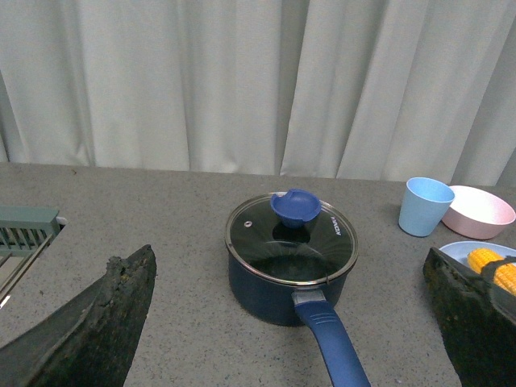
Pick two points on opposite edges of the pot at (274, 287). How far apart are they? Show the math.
Real span ≈ 13.2 cm
Edge pixels: (235, 296), (341, 286)
Span in the image = √((341 − 235)² + (296 − 286)²) = 106 px
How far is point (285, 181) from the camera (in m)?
0.694
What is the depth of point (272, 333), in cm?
38.6
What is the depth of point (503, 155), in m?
0.687
